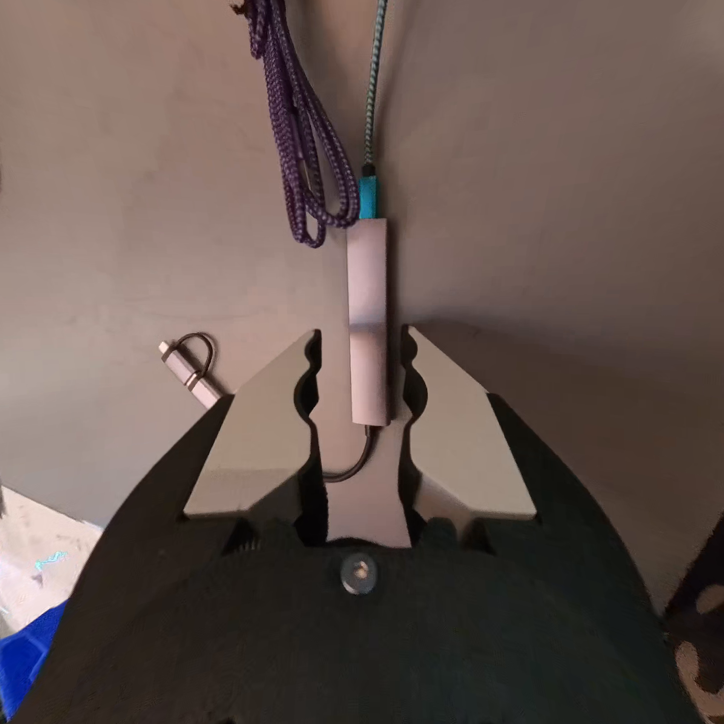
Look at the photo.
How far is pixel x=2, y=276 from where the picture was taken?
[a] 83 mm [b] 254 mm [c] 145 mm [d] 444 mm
b
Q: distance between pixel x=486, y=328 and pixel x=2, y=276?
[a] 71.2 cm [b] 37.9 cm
b
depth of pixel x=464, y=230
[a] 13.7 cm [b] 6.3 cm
a
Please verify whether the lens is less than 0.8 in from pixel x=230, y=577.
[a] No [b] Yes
a
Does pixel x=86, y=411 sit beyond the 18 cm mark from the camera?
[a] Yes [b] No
a
